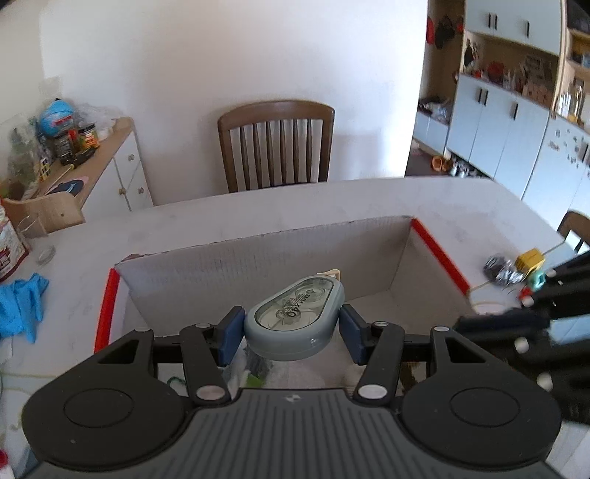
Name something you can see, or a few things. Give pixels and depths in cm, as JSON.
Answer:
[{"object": "grey correction-tape dispenser", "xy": [295, 318], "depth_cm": 13.7}, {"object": "open cardboard box", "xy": [229, 265], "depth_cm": 23.1}]

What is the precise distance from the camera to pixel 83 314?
275 mm

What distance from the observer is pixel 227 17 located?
70.8 cm

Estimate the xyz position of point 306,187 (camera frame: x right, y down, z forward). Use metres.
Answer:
(0.027, -0.105, 0.492)

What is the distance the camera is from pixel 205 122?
957 millimetres

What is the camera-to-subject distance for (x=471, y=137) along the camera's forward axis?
1.985 meters

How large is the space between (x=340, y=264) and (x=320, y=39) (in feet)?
3.321

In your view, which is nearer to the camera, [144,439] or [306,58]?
[144,439]

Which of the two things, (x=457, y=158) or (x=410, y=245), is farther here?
(x=457, y=158)

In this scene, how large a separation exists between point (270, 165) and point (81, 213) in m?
0.784

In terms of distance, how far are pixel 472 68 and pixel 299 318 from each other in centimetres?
291.0

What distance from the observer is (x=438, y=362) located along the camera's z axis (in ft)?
0.220

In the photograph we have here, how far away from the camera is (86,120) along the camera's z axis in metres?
0.676

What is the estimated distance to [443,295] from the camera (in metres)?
0.212

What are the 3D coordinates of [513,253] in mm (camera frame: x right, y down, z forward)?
(385, 15, 367)

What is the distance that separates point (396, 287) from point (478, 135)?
243.4cm

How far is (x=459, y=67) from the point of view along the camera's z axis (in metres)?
1.796

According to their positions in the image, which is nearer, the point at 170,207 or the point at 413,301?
the point at 413,301
